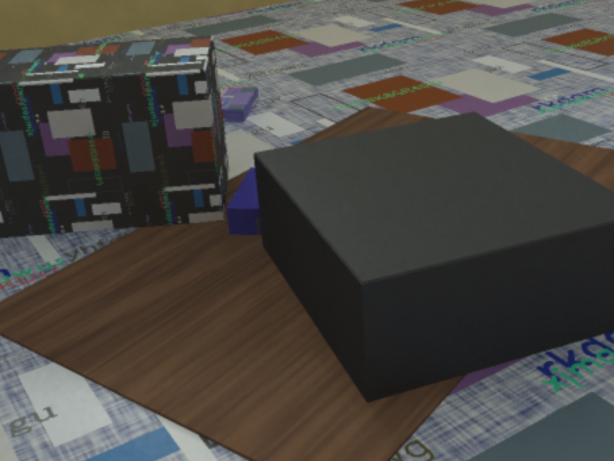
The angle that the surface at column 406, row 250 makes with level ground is 0°.
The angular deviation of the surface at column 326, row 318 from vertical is 0°.
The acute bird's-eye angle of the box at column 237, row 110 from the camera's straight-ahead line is 11°.
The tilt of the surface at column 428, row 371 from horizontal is 90°.
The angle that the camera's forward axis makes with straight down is 63°.
